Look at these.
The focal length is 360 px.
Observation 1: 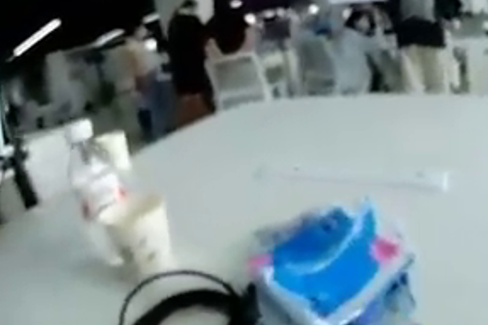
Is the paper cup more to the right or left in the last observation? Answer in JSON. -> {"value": "left"}
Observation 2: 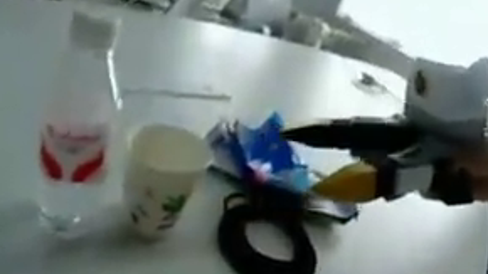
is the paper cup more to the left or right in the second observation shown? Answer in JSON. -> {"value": "left"}
